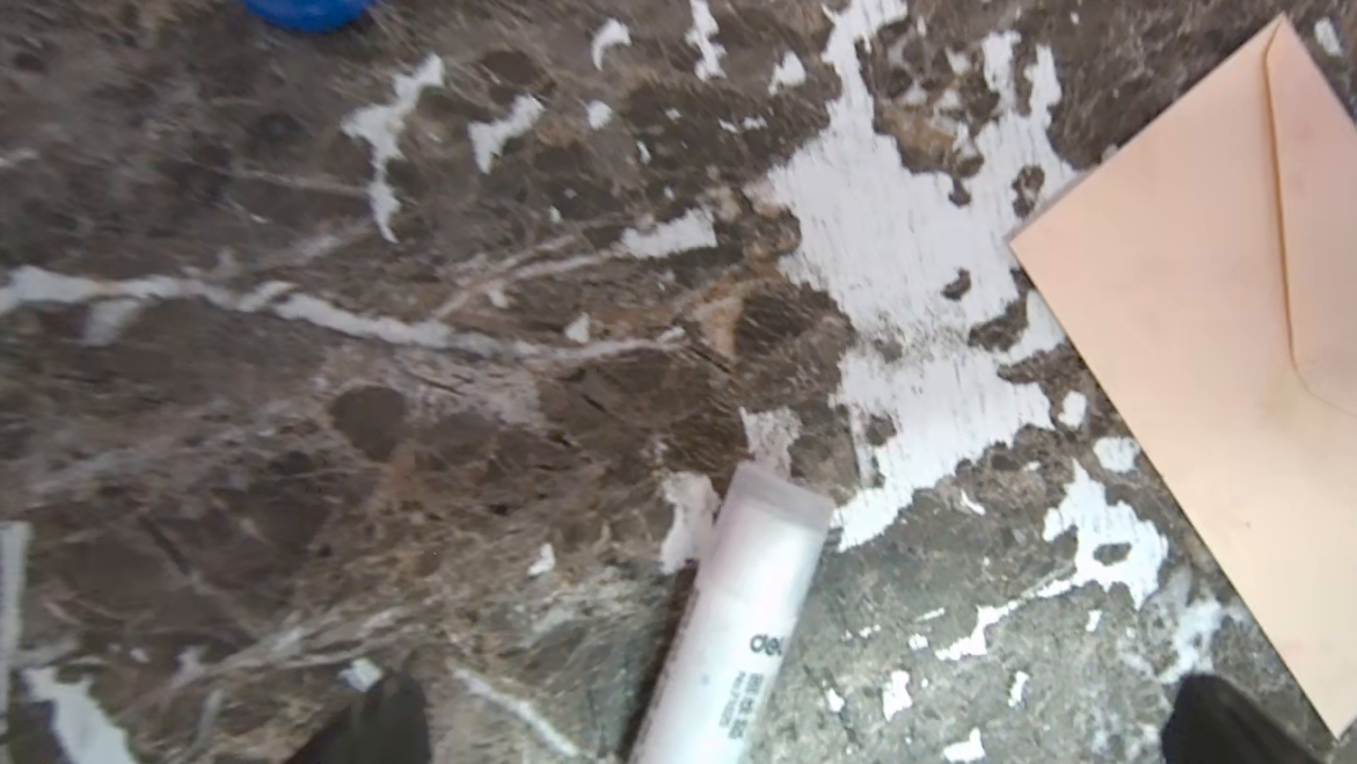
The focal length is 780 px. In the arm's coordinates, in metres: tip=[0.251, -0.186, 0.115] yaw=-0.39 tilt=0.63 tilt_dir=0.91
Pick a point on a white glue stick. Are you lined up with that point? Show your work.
White glue stick: at (710, 711)
Going straight down, the gripper lands at: (716, 570)
Gap right in the image ≈ -0.001 m
Gap up in the image ≈ -0.027 m
Image right, in the arm's axes = (cos(yaw), sin(yaw)) = (cos(-0.39), sin(-0.39)) = (0.925, -0.380)
Image up, in the arm's axes = (-sin(yaw), cos(yaw)) = (0.380, 0.925)
Move = gap right × image right + gap up × image up = -0.001 × (0.925, -0.380) + (-0.027) × (0.380, 0.925) = (-0.011, -0.025) m
Target = tip + move = (0.251, -0.186) + (-0.011, -0.025) = (0.240, -0.211) m
Length of the move = √((-0.011)² + (-0.025)²) = 0.027 m
Lined up (within 0.02 m)? 0.027 ≥ 0.02, so no
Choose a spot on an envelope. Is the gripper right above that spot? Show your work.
Envelope: at (1288, 363)
Going straight down, the gripper lands at: (716, 570)
Gap right in the image ≈ 0.165 m
Gap up in the image ≈ 0.043 m
Image right, in the arm's axes = (cos(yaw), sin(yaw)) = (cos(-0.39), sin(-0.39)) = (0.925, -0.380)
Image up, in the arm's axes = (-sin(yaw), cos(yaw)) = (0.380, 0.925)
Move = gap right × image right + gap up × image up = 0.165 × (0.925, -0.380) + 0.043 × (0.380, 0.925) = (0.169, -0.023) m
Target = tip + move = (0.251, -0.186) + (0.169, -0.023) = (0.420, -0.209) m
Length of the move = √(0.169² + (-0.023)²) = 0.171 m
Lined up (within 0.02 m)? 0.171 ≥ 0.02, so no
